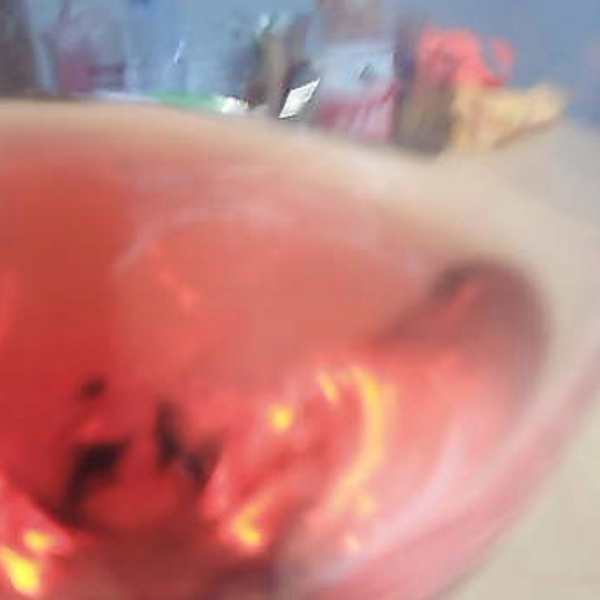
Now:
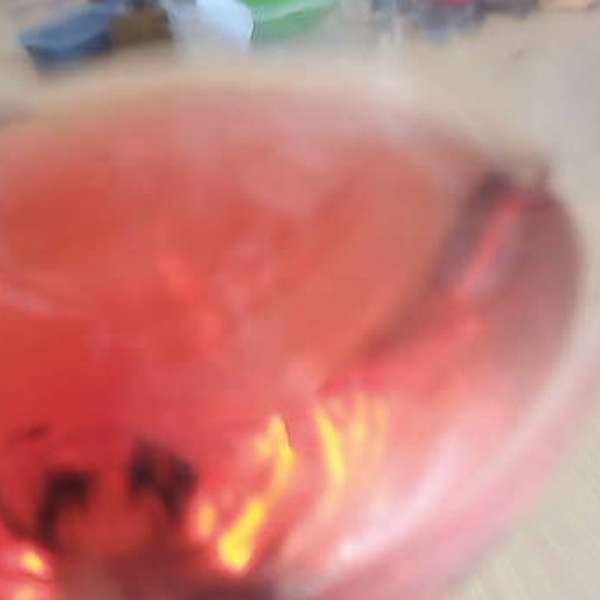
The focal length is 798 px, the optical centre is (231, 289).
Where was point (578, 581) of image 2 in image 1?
out of view
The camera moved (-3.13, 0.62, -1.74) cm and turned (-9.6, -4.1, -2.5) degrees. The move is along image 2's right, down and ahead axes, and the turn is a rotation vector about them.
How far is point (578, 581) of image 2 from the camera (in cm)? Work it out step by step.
In image 1: out of view, so can't triangulate
Depth ≈ 33.2 cm
